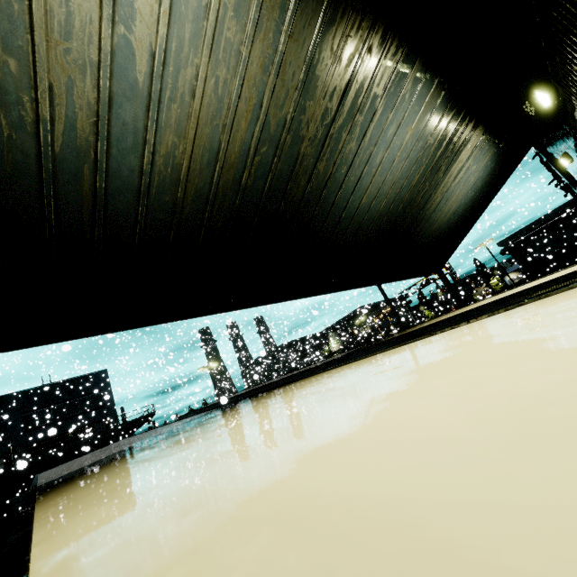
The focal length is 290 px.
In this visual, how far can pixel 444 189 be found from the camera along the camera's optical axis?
9.16 meters

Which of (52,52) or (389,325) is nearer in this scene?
(52,52)

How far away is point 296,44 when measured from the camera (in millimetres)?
3756

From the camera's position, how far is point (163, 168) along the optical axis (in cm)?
369

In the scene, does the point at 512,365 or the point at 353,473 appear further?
the point at 512,365

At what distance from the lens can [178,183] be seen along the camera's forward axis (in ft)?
12.9

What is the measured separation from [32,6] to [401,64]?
5106mm

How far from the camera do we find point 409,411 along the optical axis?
70 centimetres

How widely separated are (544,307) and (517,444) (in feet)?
5.08

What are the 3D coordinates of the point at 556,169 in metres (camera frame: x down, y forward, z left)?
(-4.52, 10.92, -10.15)

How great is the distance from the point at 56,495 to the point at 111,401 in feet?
129

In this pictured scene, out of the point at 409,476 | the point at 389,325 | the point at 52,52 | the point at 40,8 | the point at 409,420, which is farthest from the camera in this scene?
the point at 389,325

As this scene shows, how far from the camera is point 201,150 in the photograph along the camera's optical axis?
384 centimetres

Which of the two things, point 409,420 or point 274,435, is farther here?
point 274,435

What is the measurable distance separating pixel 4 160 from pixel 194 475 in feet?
11.7

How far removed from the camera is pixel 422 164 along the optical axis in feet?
24.4

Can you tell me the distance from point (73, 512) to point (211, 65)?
4.09 meters

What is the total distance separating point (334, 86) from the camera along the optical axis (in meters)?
4.46

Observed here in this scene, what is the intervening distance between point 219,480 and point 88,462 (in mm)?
4893

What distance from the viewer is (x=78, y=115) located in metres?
2.90

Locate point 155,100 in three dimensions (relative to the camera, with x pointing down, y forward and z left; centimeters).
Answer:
(-209, 321, 148)

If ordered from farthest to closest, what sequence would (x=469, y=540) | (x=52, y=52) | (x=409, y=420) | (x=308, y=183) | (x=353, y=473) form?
(x=308, y=183)
(x=52, y=52)
(x=409, y=420)
(x=353, y=473)
(x=469, y=540)

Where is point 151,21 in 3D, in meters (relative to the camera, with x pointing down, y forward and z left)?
(-2.60, 2.81, 1.33)
